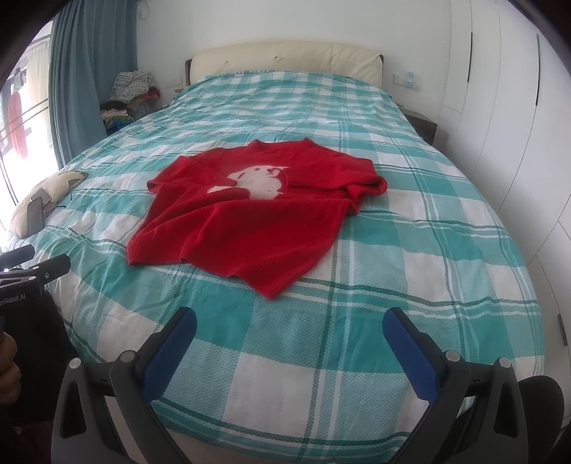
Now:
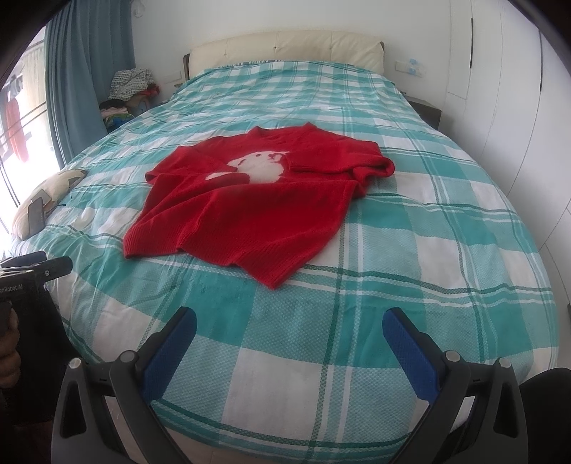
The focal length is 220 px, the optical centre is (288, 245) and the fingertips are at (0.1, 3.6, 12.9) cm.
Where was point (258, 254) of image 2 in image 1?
[257, 267]
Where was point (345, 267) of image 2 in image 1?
[337, 281]
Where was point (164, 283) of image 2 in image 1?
[168, 291]
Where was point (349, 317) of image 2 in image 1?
[340, 327]
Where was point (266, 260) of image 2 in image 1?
[264, 273]
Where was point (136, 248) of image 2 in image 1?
[140, 256]
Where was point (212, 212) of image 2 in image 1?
[214, 225]
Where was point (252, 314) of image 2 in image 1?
[251, 322]
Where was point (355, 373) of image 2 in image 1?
[345, 377]
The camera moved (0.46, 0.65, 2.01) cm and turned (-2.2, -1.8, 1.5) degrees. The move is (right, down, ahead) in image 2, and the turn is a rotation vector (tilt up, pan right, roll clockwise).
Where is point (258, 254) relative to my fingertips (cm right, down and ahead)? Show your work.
In image 1: (257, 267)
Lens distortion: small
Corrected for the turn = (257, 267) rotated by (2.2, 1.8, -1.5) degrees = (265, 259)
Shift in x = 265 - 258 = 7 px, too small to triangulate
Depth by eye ≈ 22.0 cm
Right of the camera = (x - centre x) × depth / focal length = (258 - 288) × 22.0 / 220 = -3.0 cm
Down from the camera = (y - centre y) × depth / focal length = (254 - 245) × 22.0 / 220 = 0.9 cm
From the fingertips = (right, down, depth) - fingertips = (-3.0, 0.9, 22.0) - (0.1, 3.6, 12.9) = (-3.1, -2.7, 9.1) cm
Between the fingers? no
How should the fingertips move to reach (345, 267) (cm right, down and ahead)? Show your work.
In image 1: (337, 281)
Lens distortion: small
Corrected for the turn = (337, 281) rotated by (2.2, 1.8, -1.5) degrees = (345, 271)
Shift in y = 271 - 267 = 4 px, too small to triangulate
Depth by eye ≈ 22.2 cm
Right of the camera ≈ 5.9 cm
Down from the camera ≈ 2.3 cm
From the fingertips = (right, down, depth) - fingertips = (5.9, 2.3, 22.2) - (0.1, 3.6, 12.9) = (5.8, -1.3, 9.3) cm
Between the fingers? no
